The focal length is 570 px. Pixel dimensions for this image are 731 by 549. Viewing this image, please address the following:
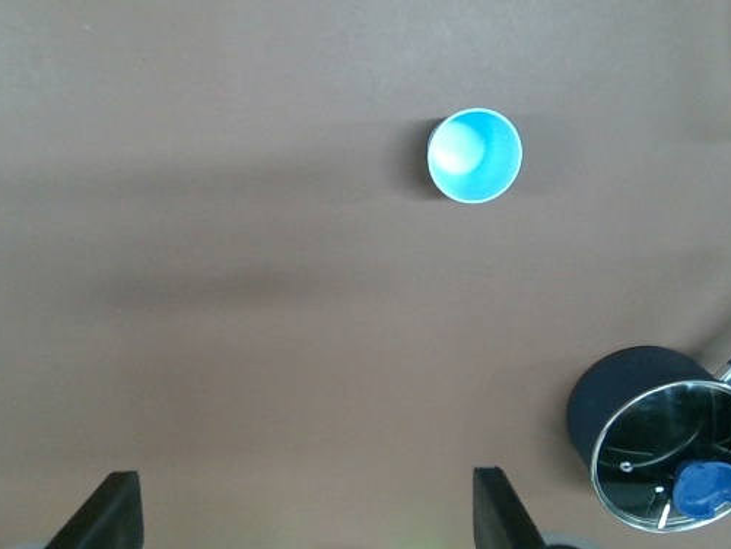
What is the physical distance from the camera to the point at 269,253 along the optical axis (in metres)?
0.566

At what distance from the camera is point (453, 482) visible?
657 millimetres

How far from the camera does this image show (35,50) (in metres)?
0.500

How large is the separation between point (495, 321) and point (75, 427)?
47.8 cm

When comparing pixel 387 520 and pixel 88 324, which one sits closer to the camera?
pixel 88 324

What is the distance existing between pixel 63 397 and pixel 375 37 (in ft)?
1.643

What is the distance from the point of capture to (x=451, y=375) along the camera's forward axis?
61.3 centimetres

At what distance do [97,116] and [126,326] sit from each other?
214 millimetres

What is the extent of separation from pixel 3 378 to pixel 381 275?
1.405 ft

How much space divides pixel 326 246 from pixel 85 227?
241mm

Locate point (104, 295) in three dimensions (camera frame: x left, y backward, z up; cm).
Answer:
(27.1, -57.5, -2.2)

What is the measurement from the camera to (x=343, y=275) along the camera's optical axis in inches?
22.64

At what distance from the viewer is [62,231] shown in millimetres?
553

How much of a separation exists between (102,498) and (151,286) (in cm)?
47.4

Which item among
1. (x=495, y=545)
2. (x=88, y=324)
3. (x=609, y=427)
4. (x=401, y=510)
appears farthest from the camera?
(x=401, y=510)

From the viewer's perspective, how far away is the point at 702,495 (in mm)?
511

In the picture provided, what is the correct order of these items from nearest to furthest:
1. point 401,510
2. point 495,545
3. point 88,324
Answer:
point 495,545 < point 88,324 < point 401,510

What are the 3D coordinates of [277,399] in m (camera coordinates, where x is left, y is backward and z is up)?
(0.096, -0.617, -0.137)

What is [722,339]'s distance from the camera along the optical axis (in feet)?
1.991

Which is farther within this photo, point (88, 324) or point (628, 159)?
point (88, 324)

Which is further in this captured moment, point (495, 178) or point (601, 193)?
point (601, 193)

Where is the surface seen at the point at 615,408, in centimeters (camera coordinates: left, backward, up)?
(-23.8, -54.7, -12.8)

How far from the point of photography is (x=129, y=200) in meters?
0.546
